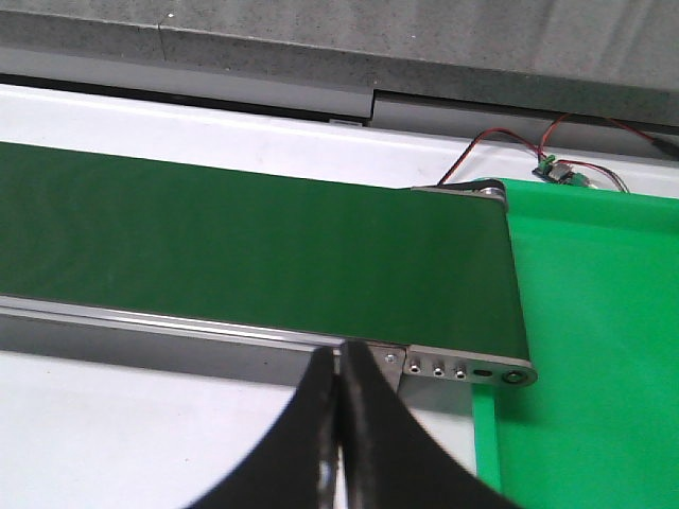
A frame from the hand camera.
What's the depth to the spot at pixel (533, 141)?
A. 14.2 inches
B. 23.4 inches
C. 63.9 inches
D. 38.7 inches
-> B
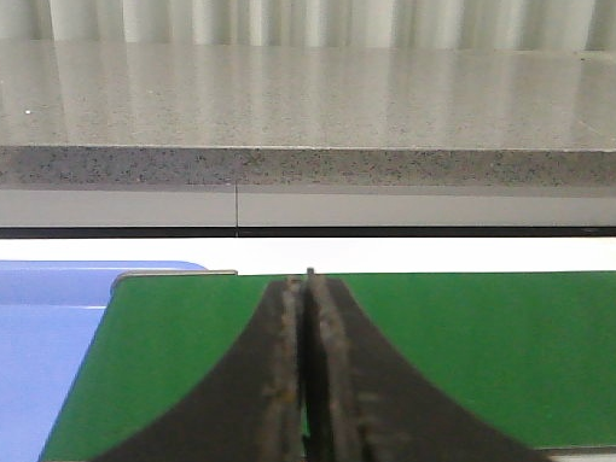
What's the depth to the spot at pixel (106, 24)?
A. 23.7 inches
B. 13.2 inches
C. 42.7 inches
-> C
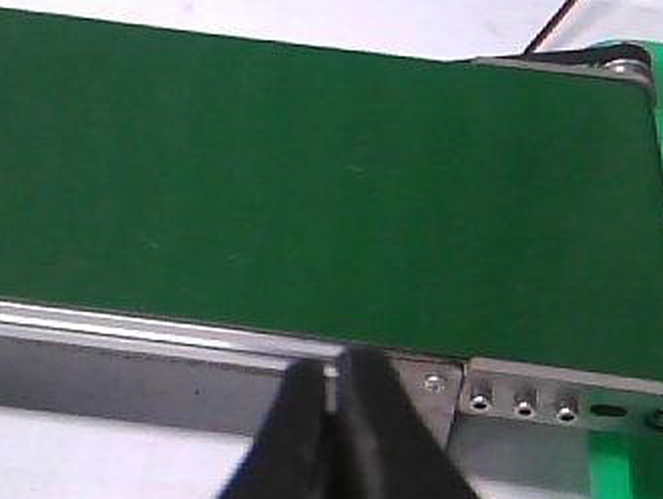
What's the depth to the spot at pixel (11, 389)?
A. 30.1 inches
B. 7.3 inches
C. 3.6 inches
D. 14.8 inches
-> D
